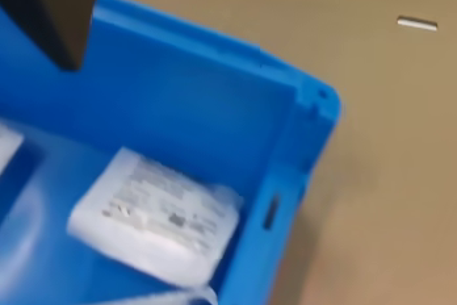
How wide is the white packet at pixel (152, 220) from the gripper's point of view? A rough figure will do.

~72 millimeters

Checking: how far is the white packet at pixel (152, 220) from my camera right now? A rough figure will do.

~393 millimeters

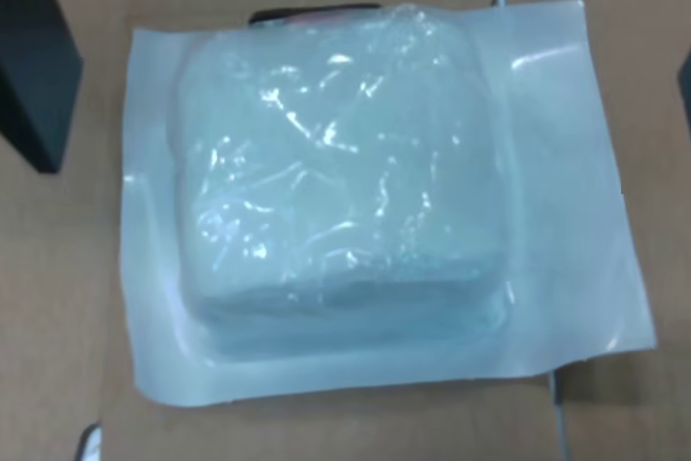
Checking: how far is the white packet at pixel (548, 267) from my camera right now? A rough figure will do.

~153 millimeters

